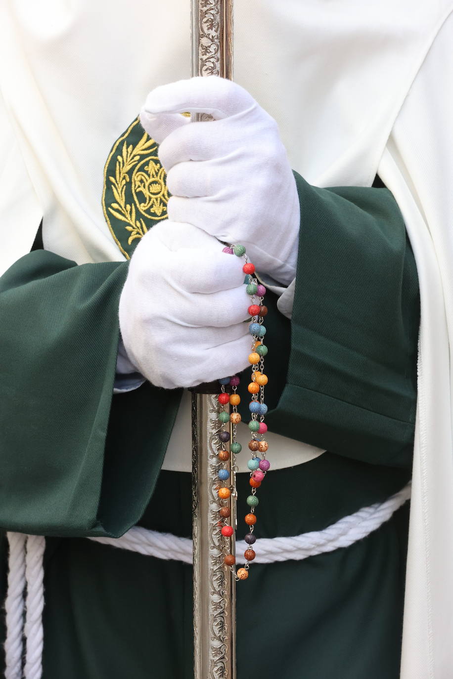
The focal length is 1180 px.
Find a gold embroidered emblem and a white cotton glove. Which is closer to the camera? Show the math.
Gold embroidered emblem: pixel (134, 187), depth: about 89.2 cm
White cotton glove: pixel (228, 170), depth: about 74.5 cm
Compare the depths: 74.5 < 89.2
Closer to the camera: white cotton glove
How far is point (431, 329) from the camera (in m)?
0.832
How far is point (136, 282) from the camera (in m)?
0.754
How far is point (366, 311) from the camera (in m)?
0.803
